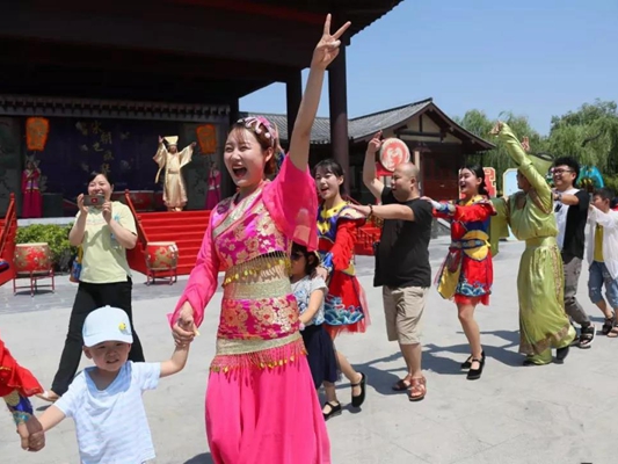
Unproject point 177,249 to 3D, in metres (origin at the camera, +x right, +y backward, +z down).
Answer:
(-2.45, -10.73, 0.34)

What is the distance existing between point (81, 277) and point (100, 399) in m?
1.88

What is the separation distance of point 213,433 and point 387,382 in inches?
92.7

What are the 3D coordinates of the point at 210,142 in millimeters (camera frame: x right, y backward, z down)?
(-2918, -17018, -2662)

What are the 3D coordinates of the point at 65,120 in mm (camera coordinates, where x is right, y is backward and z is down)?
(-7312, -17302, -3361)

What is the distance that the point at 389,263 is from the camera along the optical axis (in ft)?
12.8

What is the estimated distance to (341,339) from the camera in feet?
18.5

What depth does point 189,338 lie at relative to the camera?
6.85 ft

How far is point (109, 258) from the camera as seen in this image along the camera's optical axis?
380 centimetres

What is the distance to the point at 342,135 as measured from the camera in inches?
494

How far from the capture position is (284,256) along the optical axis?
229cm

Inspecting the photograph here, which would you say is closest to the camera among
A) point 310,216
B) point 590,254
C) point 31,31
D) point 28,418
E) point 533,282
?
point 28,418

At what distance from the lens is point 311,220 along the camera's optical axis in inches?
88.0

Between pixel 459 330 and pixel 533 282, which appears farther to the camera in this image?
pixel 459 330

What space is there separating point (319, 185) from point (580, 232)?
9.03 feet

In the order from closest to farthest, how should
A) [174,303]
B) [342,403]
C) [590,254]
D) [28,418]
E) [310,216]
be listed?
[28,418] < [310,216] < [342,403] < [590,254] < [174,303]

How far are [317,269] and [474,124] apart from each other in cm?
3273

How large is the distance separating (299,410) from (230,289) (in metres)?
0.55

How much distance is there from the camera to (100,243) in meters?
3.80

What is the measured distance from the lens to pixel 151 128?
61.1 feet

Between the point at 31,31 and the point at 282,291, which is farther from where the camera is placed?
the point at 31,31

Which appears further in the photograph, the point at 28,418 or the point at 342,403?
the point at 342,403

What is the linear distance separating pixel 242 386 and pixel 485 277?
2.75m
